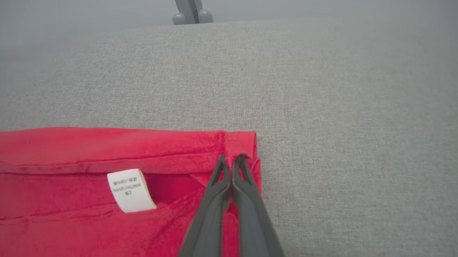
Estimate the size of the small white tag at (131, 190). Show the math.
Real size ≈ 2.4 cm
Edge pixels: (114, 198), (146, 184)
Apparent size = √((146 - 114)² + (198 - 184)²) = 35 px
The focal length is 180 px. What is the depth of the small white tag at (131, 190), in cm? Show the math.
Depth = focal length · real size / apparent size = 180 · 2.4 / 35 = 12.3 cm
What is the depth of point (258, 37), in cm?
22.4
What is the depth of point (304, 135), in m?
0.152
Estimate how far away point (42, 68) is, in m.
0.244
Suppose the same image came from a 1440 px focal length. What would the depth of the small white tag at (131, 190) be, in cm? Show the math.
Depth = focal length · real size / apparent size = 1440 · 2.4 / 35 = 98.7 cm
